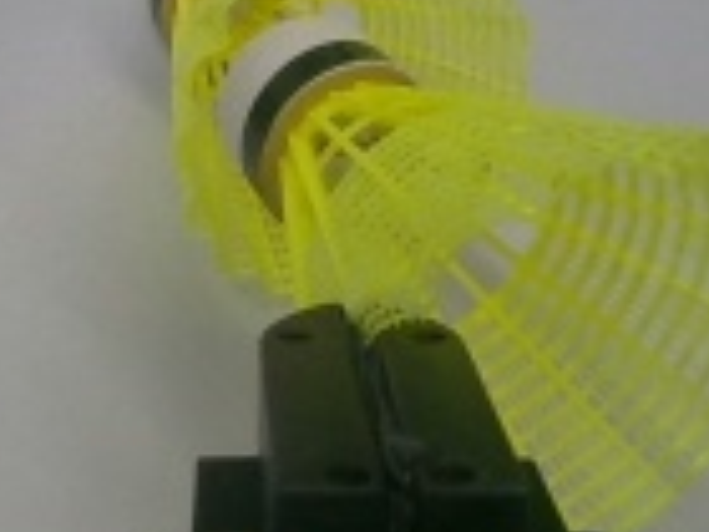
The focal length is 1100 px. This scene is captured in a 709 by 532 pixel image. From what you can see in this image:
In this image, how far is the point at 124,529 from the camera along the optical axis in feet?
0.54

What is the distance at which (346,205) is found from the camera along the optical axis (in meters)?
0.16

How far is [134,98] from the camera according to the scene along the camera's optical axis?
0.22 m

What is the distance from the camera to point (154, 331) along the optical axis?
18.8 cm

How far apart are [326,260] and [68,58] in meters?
0.10

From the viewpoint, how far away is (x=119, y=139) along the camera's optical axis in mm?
214

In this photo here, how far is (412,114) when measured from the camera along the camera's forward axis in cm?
16.1

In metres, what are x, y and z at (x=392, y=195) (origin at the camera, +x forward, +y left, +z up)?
(0.156, -0.005, 0.010)

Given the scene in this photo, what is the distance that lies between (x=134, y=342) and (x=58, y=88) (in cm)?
6.4

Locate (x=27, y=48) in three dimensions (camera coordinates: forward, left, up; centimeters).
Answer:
(22.8, 6.9, 4.6)

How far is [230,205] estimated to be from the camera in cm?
17.9

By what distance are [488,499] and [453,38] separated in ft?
0.43

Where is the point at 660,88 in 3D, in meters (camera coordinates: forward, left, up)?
(0.234, -0.062, 0.036)

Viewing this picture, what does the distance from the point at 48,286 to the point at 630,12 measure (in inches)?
5.48

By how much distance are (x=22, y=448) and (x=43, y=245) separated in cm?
4.2

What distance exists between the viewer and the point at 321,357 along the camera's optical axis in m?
0.11

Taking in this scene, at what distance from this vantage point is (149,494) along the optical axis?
16.9cm
